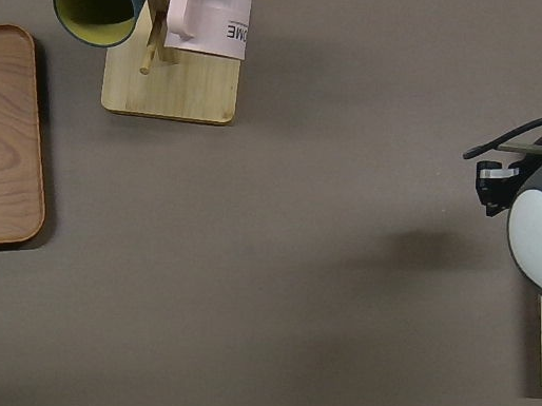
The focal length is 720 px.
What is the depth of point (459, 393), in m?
0.844
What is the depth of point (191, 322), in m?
0.847
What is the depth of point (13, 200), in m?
0.850
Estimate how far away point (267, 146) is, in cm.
87.1
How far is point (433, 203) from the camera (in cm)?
86.3
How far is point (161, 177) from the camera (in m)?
0.867
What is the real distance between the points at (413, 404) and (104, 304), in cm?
38.2
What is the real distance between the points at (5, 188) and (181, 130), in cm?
22.1
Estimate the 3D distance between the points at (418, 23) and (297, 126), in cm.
19.5
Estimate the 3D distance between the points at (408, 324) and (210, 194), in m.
0.282
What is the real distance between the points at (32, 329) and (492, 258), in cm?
55.2
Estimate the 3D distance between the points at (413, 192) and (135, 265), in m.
0.346
